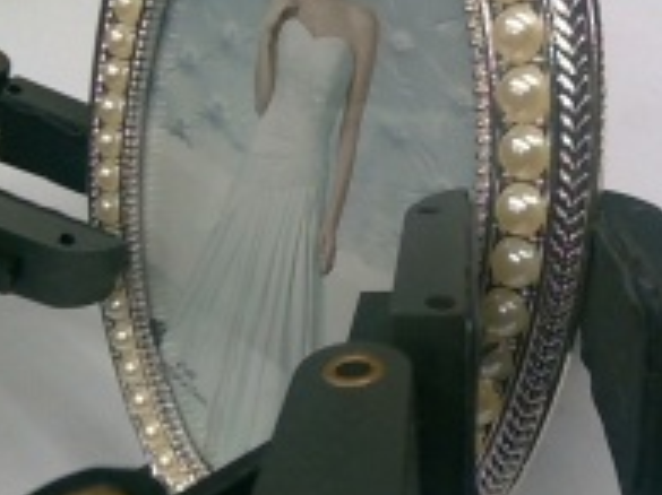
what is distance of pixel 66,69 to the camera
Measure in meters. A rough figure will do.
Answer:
0.40 meters or so.
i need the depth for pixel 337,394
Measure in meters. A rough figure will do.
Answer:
Approximately 0.07 meters.
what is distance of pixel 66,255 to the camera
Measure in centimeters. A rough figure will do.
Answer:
The depth is 17 centimeters.
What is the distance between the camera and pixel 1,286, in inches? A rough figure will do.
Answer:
Close to 7 inches.
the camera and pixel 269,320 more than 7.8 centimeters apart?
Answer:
yes
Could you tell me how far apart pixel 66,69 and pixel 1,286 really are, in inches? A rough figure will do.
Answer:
My estimate is 10 inches.
